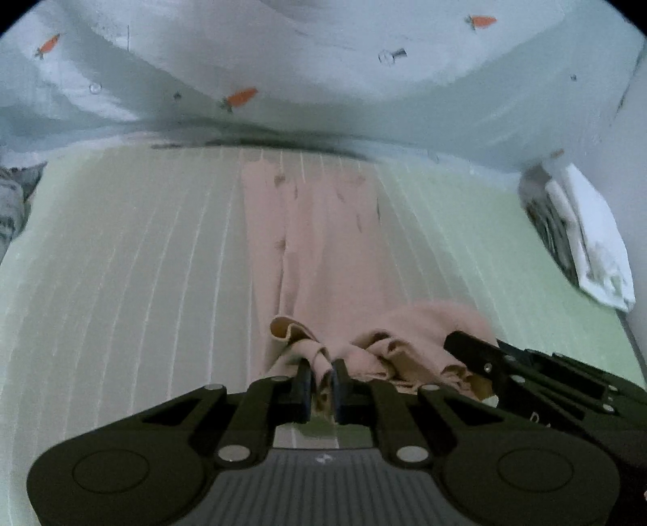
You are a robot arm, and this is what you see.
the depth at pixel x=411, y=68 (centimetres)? I'd say 40.6 cm.
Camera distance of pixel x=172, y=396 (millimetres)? The camera is 227 mm from pixel x=172, y=396.
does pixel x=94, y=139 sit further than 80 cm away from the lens No.
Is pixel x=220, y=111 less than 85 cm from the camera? Yes.
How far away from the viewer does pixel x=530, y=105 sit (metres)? The depth is 0.467 m.
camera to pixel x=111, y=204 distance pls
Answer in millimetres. I'd say 358 mm.
